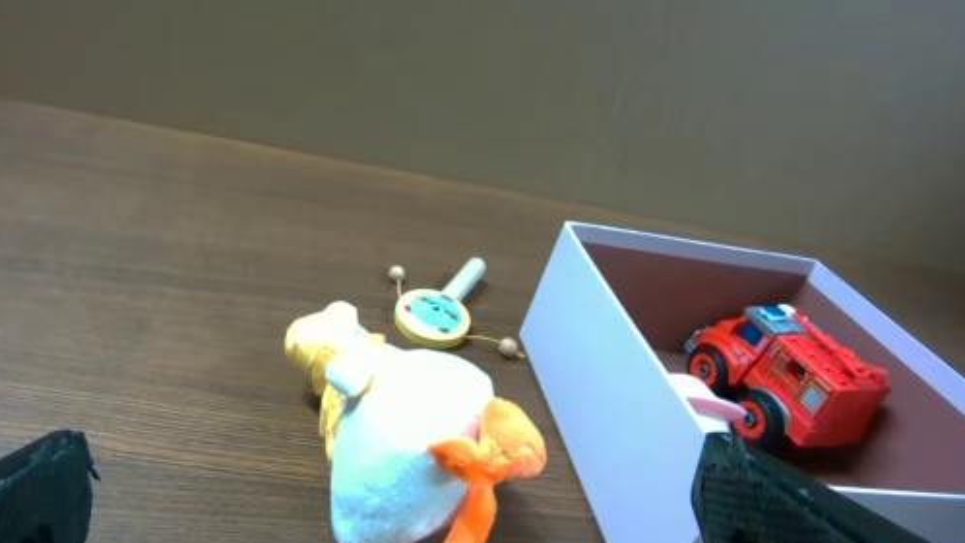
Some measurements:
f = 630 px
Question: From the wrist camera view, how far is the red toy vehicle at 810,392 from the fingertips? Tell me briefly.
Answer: Estimated at 350 millimeters.

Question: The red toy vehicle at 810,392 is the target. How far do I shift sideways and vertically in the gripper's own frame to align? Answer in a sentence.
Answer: Move 233 millimeters right and 160 millimeters down.

